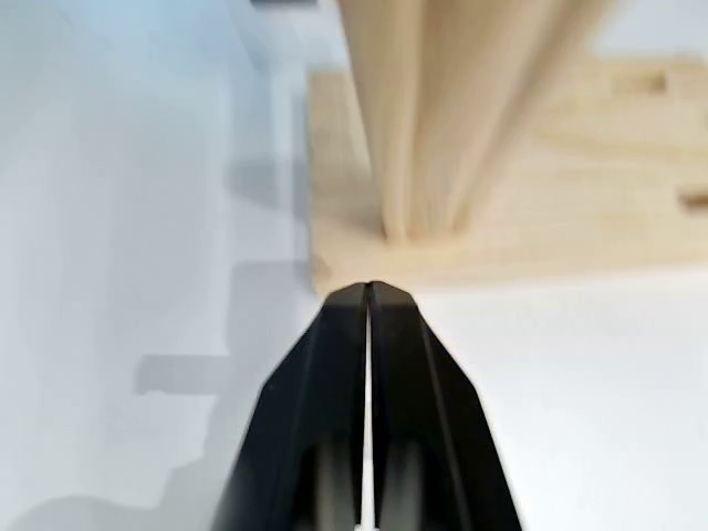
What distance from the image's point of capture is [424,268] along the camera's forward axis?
0.501ft

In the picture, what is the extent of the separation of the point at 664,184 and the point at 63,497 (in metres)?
0.29

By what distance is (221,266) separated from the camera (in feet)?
0.53

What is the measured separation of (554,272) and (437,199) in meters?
0.07

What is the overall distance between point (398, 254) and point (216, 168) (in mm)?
112

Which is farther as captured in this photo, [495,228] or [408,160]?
[495,228]

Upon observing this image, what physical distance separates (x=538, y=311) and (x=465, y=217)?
0.06 m

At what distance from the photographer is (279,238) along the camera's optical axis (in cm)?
16.7

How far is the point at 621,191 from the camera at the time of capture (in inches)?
6.31

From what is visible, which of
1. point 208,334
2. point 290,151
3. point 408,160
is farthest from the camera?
point 290,151

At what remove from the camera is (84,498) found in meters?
0.12

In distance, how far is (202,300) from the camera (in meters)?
0.15

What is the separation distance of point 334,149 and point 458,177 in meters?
0.08

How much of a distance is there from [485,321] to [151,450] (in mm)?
147

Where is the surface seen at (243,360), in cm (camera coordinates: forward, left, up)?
(14.5, 5.0, -3.4)

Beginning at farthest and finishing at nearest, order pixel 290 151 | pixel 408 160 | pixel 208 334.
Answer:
pixel 290 151 → pixel 208 334 → pixel 408 160

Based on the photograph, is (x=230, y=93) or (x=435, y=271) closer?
(x=435, y=271)

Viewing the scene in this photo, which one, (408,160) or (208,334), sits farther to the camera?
(208,334)

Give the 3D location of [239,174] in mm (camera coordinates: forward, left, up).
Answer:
(183, 65, 58)

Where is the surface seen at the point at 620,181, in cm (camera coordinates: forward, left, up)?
(16.2, -12.6, 4.8)

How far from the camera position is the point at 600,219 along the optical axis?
15.6cm

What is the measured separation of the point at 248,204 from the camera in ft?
0.57

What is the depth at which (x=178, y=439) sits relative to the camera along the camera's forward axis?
0.13 meters
